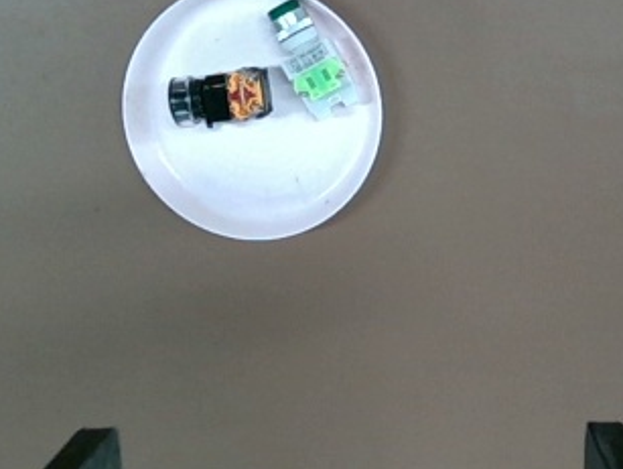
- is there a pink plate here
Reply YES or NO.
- YES
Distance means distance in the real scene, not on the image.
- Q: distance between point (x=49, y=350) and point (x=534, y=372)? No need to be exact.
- 38 cm
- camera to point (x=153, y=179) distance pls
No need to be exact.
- 59 cm
